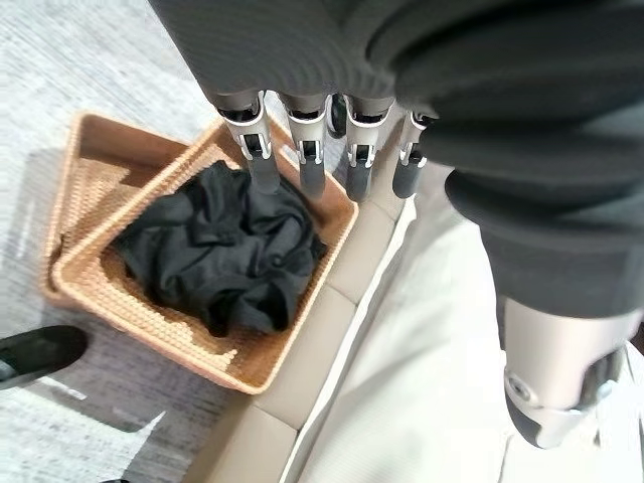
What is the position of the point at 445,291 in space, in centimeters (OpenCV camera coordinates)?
(18.5, 5.6, 51.2)

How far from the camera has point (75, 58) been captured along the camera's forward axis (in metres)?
0.586

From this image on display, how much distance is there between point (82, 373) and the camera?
20.11 inches

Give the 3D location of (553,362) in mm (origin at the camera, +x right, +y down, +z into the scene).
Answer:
(45, 22, 65)

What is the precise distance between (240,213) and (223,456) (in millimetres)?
352

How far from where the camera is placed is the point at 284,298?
478mm

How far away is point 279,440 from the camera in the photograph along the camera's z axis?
42.7 cm

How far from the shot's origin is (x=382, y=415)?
407 millimetres

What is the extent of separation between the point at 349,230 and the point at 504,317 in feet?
1.787

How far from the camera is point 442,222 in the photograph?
2.100 ft

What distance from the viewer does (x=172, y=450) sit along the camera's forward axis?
1.844ft

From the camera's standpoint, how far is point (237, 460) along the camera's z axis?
40.8 cm

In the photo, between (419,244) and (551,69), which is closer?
(551,69)

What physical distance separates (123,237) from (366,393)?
1.345 ft

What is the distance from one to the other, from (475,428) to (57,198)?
0.650 m

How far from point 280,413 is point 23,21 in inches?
31.66

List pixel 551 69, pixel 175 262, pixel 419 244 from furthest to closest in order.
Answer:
pixel 419 244, pixel 175 262, pixel 551 69

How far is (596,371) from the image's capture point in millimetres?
63

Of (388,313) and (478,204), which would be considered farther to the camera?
(388,313)

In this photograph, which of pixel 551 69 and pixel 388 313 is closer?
pixel 551 69

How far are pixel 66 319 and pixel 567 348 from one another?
0.666 meters

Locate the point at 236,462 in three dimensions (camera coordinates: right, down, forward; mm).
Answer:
(-123, 267, 407)

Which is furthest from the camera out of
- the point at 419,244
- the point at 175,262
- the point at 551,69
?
the point at 419,244
